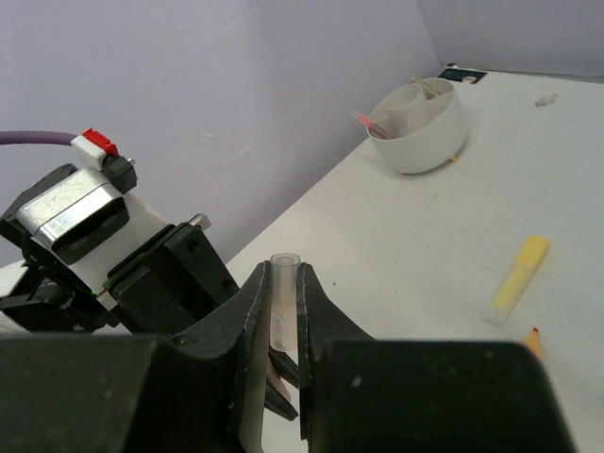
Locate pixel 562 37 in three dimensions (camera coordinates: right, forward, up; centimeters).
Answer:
(40.7, 57.1, 30.4)

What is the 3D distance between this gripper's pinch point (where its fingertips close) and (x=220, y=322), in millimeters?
64

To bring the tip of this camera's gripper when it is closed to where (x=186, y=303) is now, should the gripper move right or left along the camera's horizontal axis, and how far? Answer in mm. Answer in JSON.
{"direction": "left", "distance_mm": 67}

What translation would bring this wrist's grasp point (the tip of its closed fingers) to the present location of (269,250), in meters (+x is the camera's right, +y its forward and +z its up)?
(-0.058, 0.578, -0.020)

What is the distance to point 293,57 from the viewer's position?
0.69m

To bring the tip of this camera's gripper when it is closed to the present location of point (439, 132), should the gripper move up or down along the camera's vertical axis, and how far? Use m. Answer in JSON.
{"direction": "up", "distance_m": 0.165}

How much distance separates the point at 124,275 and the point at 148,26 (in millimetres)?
529

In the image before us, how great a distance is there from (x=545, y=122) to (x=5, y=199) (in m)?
0.86

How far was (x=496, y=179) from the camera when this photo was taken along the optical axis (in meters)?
0.53

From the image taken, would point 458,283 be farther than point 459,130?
No

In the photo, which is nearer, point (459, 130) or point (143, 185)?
point (459, 130)

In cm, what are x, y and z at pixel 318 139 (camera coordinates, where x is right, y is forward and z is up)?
(3.5, 78.7, 19.7)

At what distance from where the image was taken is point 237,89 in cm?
67.6

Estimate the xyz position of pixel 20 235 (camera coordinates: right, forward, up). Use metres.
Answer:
(-0.198, 0.257, -0.002)

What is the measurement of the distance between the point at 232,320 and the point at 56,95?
0.64m

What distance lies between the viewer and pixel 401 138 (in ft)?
1.83

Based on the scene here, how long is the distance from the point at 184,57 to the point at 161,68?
0.04m

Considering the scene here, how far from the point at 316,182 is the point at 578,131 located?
0.48 metres

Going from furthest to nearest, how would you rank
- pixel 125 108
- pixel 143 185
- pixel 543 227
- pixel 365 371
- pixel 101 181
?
pixel 143 185 → pixel 125 108 → pixel 543 227 → pixel 101 181 → pixel 365 371

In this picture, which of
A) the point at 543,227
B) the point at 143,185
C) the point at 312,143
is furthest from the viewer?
the point at 312,143

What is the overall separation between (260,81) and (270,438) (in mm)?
588

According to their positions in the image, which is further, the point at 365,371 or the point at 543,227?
the point at 543,227

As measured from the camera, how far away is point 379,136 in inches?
24.68

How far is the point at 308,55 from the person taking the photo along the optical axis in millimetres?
702

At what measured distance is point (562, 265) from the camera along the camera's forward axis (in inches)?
16.09

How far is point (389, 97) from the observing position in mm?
604

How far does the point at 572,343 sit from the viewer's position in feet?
1.18
